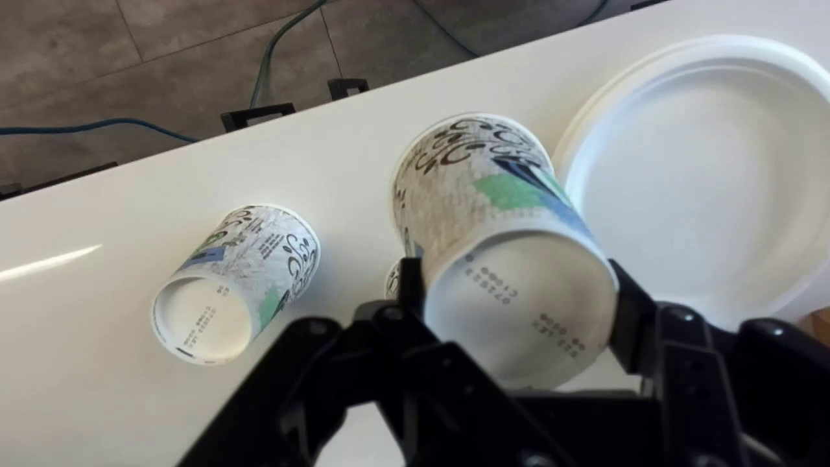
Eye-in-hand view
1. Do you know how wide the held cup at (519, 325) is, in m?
0.056 m
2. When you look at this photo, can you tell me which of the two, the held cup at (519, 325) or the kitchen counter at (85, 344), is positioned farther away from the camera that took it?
the kitchen counter
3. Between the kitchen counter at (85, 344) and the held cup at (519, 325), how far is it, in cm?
42.7 cm
